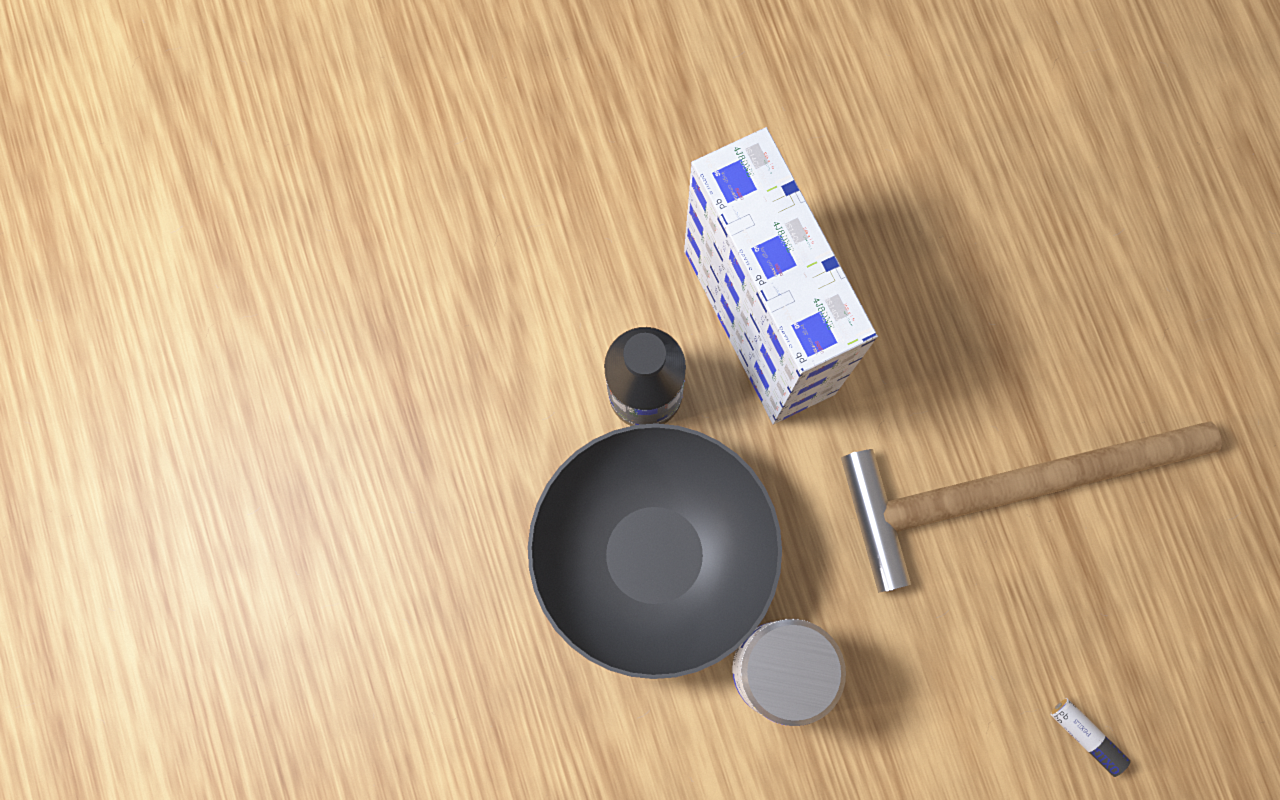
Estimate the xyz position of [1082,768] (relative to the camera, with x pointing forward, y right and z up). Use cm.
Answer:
(103.6, 34.2, -28.5)

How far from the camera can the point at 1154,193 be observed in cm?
112.0

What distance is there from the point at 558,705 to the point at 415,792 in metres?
0.128

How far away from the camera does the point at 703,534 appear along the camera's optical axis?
106.6cm

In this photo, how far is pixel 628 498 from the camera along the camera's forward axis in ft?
3.510

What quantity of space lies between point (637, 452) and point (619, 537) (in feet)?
0.238

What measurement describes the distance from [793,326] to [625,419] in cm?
22.3

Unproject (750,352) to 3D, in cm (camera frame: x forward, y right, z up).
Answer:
(103.0, 8.5, 3.6)

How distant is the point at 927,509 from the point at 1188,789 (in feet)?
0.958

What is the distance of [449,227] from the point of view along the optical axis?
1.119 metres

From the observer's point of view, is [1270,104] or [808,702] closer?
[808,702]

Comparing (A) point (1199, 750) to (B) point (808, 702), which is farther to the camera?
(A) point (1199, 750)

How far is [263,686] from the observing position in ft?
3.453

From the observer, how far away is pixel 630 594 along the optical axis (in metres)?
1.059

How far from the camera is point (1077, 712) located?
1028mm

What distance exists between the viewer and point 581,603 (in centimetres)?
104.1

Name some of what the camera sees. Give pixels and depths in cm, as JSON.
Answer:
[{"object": "bowl", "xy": [654, 551], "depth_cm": 106.5}, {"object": "can", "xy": [790, 672], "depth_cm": 94.3}]
